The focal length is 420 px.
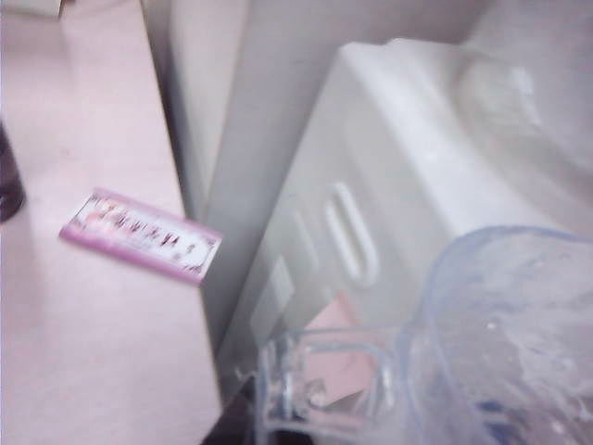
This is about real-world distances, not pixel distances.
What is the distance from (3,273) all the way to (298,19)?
31.8 centimetres

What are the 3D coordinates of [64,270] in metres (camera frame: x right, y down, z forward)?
(-0.209, 0.041, 0.369)

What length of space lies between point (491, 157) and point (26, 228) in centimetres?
39.0

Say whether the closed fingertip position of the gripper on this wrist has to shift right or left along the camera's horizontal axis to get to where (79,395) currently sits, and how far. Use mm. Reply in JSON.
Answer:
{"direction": "left", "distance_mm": 159}

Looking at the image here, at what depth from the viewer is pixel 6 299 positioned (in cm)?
34.1

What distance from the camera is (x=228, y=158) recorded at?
42.0cm

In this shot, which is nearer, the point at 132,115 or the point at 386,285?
the point at 386,285

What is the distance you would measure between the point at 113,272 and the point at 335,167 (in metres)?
0.22

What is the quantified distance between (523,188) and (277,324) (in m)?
0.32

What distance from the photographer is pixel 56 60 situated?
520mm

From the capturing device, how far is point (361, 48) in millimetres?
332

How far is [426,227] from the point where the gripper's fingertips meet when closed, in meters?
0.17

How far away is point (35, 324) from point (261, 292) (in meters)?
0.25

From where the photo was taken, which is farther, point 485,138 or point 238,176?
point 238,176

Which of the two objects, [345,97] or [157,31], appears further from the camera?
[157,31]

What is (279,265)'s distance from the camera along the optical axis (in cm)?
47.1

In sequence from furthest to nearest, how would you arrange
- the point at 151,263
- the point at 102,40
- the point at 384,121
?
the point at 102,40
the point at 151,263
the point at 384,121

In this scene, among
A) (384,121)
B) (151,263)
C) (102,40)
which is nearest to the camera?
(384,121)

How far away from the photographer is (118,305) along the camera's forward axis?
1.192ft

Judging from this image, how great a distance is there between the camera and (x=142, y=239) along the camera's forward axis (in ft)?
1.31

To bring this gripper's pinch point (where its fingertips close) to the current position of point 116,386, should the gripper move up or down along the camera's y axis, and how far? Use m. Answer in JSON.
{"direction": "down", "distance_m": 0.087}

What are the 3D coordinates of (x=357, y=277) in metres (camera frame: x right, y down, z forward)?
(0.041, 0.042, 0.323)

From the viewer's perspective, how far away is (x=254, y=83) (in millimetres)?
358

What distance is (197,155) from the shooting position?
48.2 centimetres

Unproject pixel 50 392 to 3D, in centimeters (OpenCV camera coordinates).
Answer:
(-18.7, 12.5, 31.1)

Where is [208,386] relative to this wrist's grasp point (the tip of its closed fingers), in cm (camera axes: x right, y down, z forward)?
(-7.0, 9.5, 25.1)

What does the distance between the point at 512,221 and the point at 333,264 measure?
151mm
